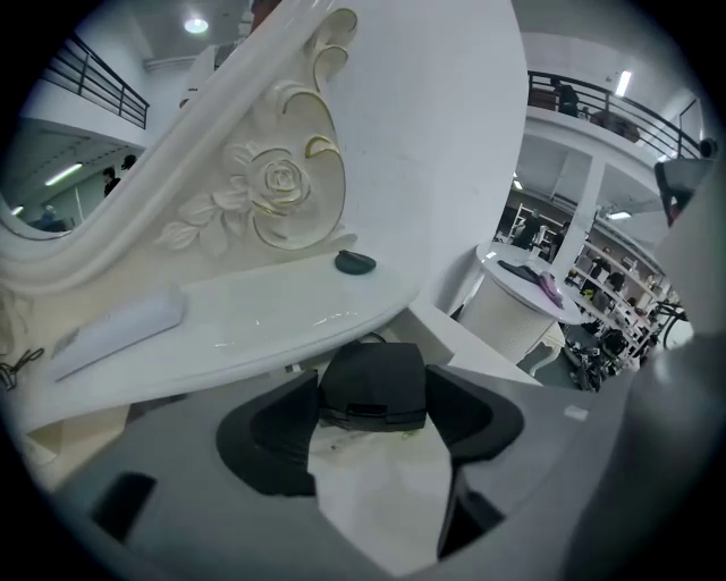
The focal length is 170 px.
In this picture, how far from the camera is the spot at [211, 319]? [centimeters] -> I'd say 11.5 centimeters.
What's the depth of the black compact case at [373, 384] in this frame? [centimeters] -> 9.6 centimeters from the camera.
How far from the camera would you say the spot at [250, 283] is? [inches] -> It's about 6.4 inches away.
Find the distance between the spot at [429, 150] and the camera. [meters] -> Roughly 0.302 meters.
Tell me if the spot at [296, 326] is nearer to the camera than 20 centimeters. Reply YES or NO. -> YES.
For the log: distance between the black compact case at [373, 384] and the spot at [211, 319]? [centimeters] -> That's roughly 14.2 centimeters.
